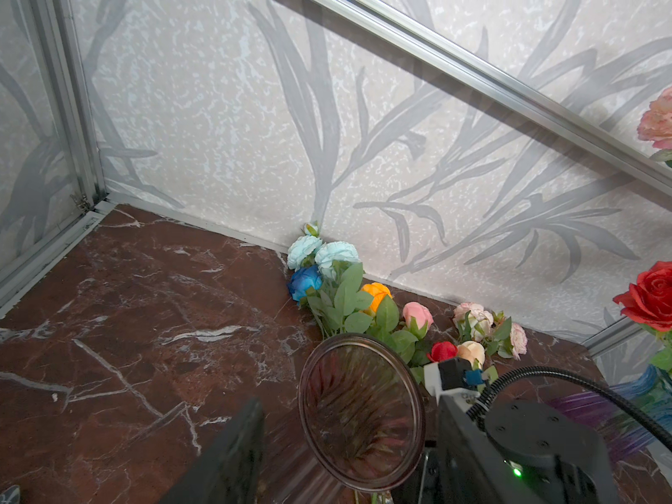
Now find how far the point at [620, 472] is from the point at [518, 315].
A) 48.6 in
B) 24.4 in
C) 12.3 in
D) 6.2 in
C
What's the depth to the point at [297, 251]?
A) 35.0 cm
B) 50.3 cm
B
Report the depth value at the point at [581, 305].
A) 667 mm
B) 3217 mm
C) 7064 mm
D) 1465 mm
A
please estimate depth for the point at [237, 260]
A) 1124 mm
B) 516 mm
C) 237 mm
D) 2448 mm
B
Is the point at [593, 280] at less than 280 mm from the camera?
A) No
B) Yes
A
